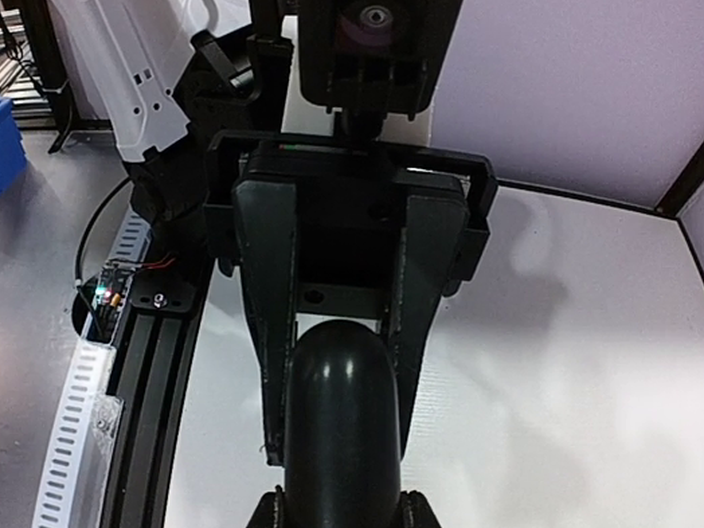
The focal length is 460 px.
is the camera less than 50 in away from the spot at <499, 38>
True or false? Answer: True.
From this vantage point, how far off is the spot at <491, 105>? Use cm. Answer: Around 59.4 cm.
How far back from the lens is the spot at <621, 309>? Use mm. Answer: Around 530 mm.
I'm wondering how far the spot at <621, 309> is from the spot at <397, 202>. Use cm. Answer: Around 51.8 cm.
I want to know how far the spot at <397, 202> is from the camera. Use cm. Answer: Around 14.5 cm.
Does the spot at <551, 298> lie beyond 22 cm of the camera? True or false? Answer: True.
